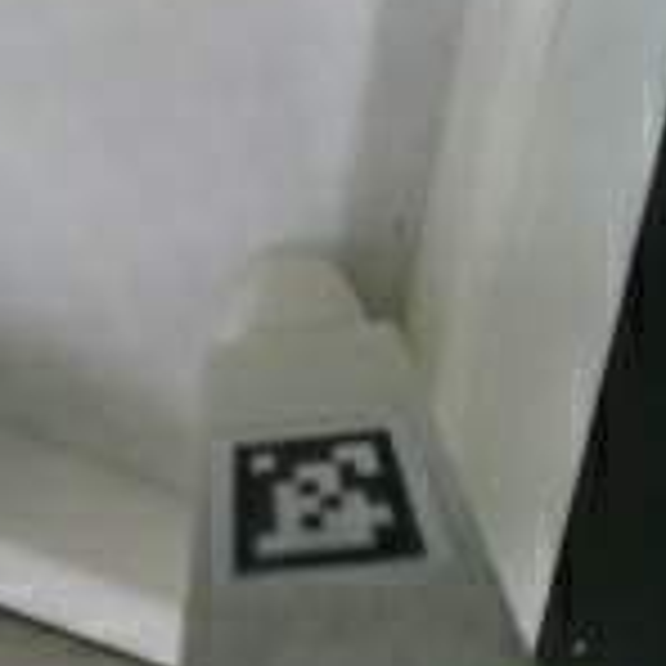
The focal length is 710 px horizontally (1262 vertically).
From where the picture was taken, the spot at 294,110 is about 13 cm away.
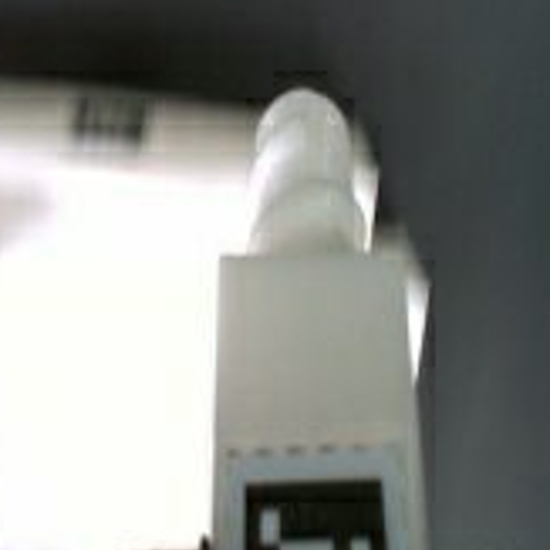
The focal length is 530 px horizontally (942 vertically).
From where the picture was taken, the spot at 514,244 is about 20 cm away.
